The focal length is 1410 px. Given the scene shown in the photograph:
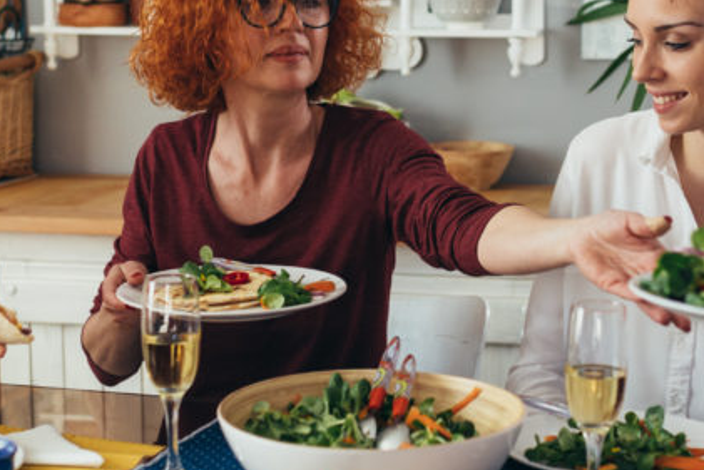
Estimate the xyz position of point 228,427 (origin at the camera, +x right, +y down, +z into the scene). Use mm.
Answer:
(-133, 207, 1524)

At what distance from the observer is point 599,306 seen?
1.41 meters

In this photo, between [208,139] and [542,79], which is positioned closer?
[208,139]

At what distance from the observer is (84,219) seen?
10.8 feet

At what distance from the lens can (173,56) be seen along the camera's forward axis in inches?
92.4

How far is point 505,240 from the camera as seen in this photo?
6.36 feet

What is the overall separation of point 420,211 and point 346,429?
693mm

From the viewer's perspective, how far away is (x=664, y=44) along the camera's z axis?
2.11 m

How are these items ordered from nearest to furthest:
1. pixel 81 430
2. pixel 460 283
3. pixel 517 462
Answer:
pixel 517 462 → pixel 81 430 → pixel 460 283

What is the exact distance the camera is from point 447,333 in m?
2.26

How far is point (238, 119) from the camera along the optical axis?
236 centimetres

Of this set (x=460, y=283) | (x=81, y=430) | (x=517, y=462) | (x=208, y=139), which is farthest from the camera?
(x=460, y=283)

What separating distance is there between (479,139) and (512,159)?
104 millimetres

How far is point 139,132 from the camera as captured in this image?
391 centimetres

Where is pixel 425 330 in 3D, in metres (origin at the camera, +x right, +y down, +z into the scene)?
(0.12, 0.15, 2.26)

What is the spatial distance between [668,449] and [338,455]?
425 mm

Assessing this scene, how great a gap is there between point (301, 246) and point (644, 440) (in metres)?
0.81

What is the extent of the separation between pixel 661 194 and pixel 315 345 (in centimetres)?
60

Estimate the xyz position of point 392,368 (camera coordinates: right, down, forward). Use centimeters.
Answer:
(5, 16, 166)

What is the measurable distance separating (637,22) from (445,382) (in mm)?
726

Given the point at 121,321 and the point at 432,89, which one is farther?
the point at 432,89

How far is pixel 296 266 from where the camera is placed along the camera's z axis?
2238 mm

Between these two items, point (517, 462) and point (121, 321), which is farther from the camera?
point (121, 321)
